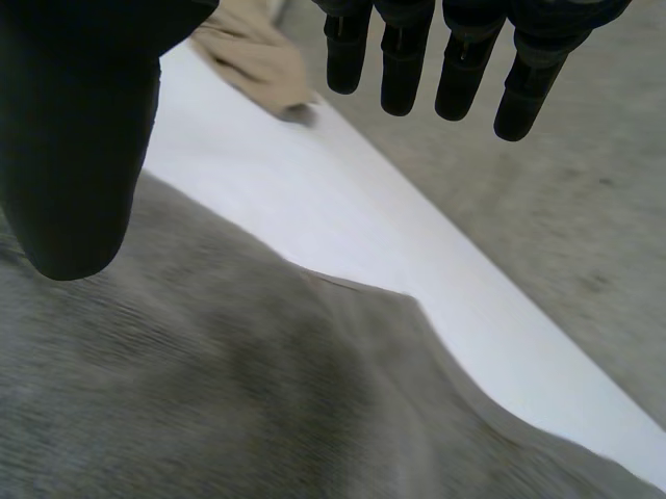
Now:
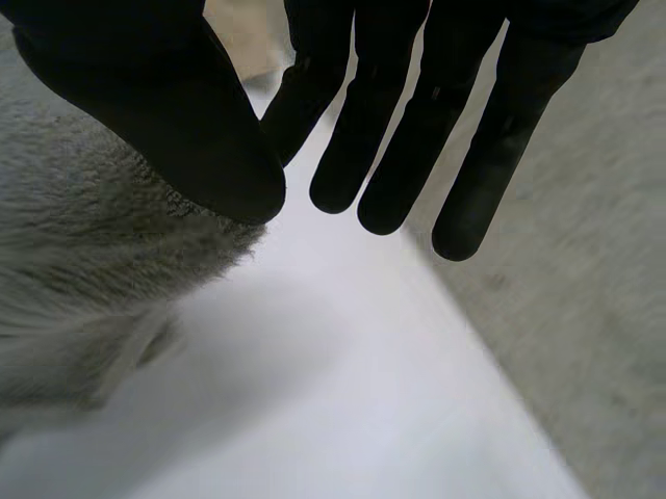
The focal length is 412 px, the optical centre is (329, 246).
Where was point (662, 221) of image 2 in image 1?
out of view
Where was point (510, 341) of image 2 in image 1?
[628, 353]
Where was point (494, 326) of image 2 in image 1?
[604, 338]
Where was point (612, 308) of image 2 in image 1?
out of view
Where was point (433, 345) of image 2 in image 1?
[532, 362]
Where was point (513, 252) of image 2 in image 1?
[608, 245]
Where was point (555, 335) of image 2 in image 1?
out of view
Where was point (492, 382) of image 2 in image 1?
[617, 404]
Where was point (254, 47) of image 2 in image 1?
[290, 79]
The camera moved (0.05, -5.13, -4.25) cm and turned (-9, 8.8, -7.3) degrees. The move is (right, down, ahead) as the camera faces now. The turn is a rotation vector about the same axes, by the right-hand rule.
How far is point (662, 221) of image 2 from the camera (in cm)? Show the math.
Match in image 1: out of view, so can't triangulate
Depth by eye ≈ 48.1 cm
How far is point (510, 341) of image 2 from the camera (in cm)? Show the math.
Match in image 1: (628, 353)
Lens distortion: small
Without the rotation = (628, 353) rotated by (9, -8.8, 7.3) degrees = (523, 309)
Shift in y = 309 − 341 = -32 px
Pixels from centre = 309 − 246 = 63 px
Depth = (focal length × move down − pixels from centre × move ahead) ÷ shift = (412 × (-5.13) − 63 × (-4.25)) ÷ (-32) = (-2113.56 − (-267.75)) ÷ (-32) = -1845.81 ÷ (-32) = 57.7 cm
